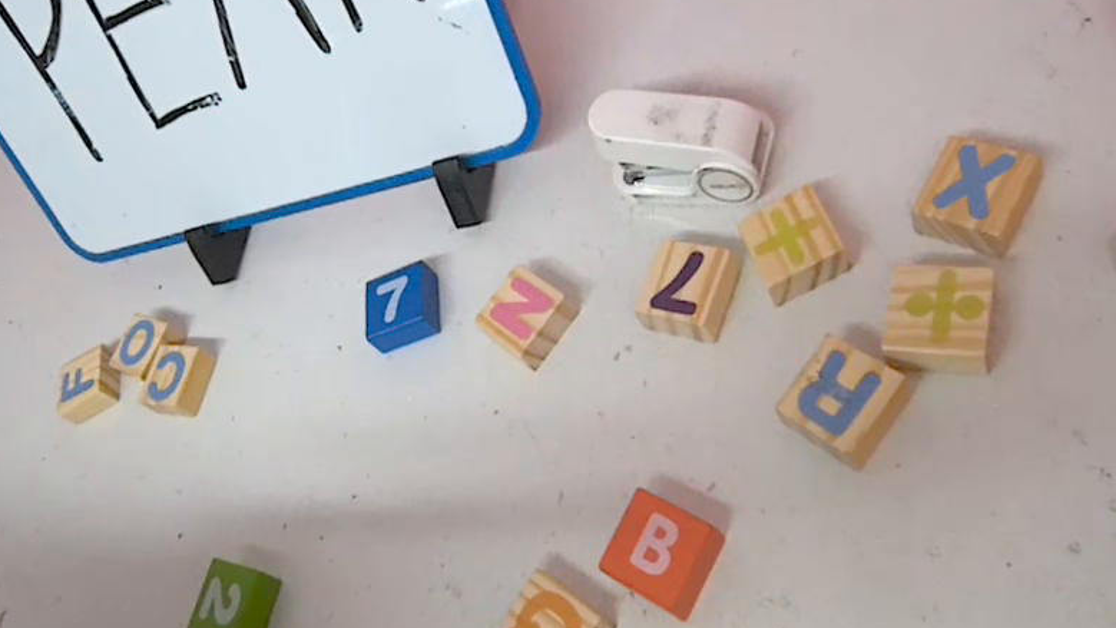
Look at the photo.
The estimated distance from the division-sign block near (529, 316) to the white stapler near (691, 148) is 3.5in.
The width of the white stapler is 1.8in.
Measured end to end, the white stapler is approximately 2.6in.
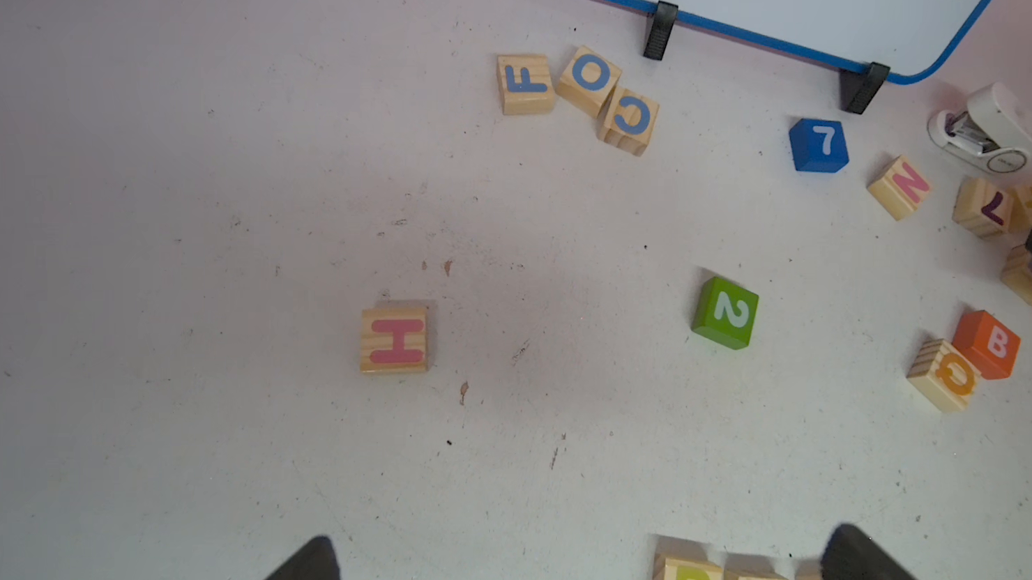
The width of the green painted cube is 1.3in.
